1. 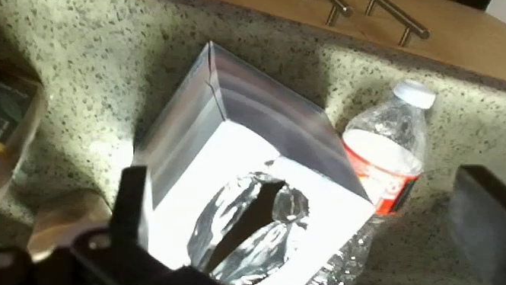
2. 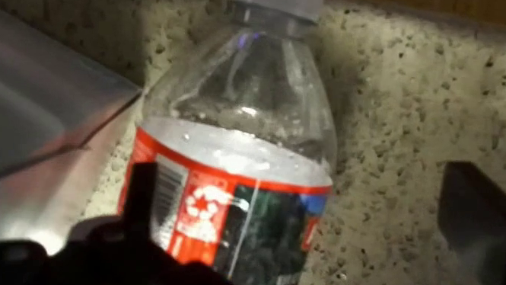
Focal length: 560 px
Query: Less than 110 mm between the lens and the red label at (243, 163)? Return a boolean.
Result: false
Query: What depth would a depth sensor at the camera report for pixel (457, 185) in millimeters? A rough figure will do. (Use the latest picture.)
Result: It's about 150 mm away.
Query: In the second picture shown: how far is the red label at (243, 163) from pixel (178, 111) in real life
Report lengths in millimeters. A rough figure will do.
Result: ~29 mm
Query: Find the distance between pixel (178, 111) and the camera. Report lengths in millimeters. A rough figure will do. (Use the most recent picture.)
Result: 178 mm, roughly.
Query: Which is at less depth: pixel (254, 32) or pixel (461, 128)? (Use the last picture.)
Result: It's pixel (254, 32).
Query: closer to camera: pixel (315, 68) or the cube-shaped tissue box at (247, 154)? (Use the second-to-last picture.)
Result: The nearer one is the cube-shaped tissue box at (247, 154).
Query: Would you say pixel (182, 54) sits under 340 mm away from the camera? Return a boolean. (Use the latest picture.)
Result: true
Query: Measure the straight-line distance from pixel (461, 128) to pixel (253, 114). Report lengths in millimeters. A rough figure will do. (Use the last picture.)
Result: Just about 94 mm.
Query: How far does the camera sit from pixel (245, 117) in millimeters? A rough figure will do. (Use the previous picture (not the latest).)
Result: Around 317 mm.
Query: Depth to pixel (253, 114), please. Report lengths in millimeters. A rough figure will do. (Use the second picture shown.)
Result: About 173 mm.
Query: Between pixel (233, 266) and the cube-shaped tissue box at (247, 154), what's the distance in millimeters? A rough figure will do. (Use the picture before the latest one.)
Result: Around 78 mm, point to point.
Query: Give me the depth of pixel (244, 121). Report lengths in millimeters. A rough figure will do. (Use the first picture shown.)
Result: Roughly 312 mm.
